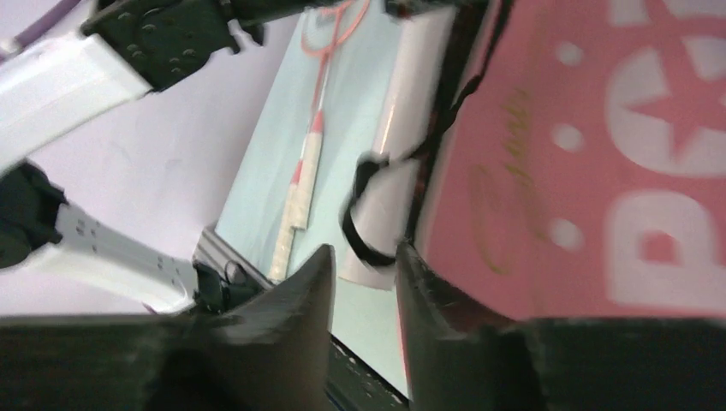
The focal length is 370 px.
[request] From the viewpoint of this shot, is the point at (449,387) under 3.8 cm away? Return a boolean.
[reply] False
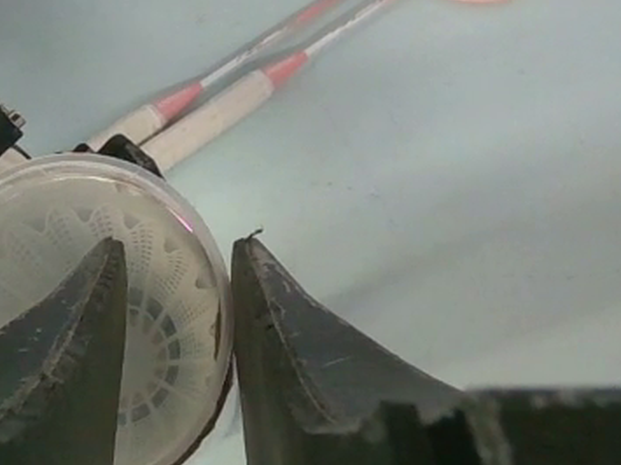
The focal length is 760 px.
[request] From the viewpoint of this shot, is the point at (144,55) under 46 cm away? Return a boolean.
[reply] False
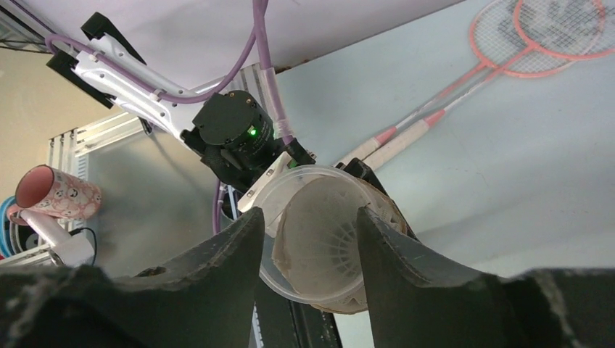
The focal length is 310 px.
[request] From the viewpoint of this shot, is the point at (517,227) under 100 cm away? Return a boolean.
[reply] True
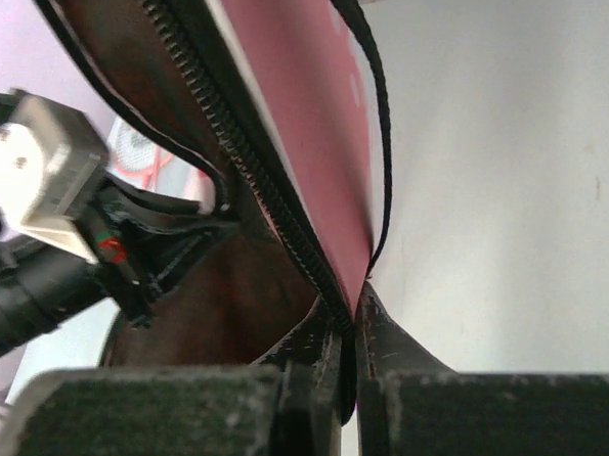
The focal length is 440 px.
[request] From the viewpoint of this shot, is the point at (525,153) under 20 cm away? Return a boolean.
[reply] False
